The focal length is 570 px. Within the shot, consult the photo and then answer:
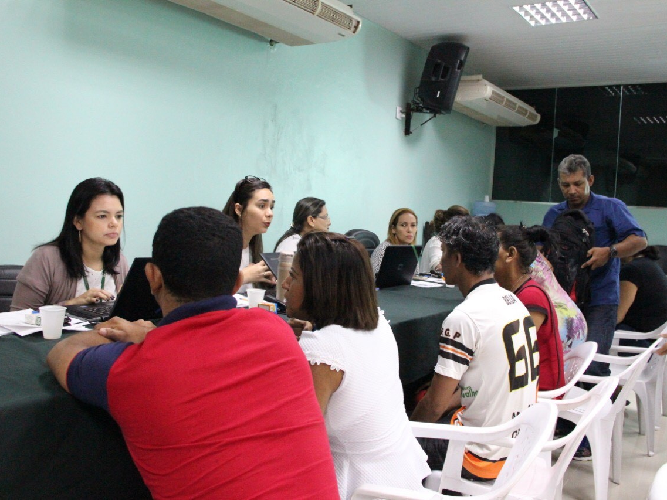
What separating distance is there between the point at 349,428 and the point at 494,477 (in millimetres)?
653

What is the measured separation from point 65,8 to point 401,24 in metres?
2.99

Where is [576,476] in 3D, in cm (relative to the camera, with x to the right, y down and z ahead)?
(120, 112, 281)

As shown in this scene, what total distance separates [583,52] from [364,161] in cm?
241

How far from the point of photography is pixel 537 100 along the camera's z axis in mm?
6879

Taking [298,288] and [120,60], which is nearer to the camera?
[298,288]

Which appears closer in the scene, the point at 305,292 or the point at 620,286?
the point at 305,292

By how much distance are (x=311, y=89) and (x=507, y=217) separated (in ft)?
13.0

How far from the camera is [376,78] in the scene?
5113 millimetres

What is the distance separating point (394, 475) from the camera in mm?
1327

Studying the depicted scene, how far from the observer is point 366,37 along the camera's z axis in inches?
194

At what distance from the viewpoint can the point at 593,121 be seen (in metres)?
6.46

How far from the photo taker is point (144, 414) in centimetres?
92

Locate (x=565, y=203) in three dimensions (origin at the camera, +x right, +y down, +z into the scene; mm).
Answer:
(1498, -304, 3672)

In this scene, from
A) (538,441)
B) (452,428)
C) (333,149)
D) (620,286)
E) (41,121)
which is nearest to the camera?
(538,441)

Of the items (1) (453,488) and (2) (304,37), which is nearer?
(1) (453,488)

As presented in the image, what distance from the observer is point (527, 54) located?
5.61 m

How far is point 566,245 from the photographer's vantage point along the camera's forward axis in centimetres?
308

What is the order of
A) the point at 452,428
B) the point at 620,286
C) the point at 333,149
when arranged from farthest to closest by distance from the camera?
the point at 333,149, the point at 620,286, the point at 452,428

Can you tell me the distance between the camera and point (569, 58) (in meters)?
5.66

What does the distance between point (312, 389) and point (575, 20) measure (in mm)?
4599

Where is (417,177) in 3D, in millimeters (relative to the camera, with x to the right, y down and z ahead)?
(882, -754, 5932)

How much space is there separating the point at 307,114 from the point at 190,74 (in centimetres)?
114
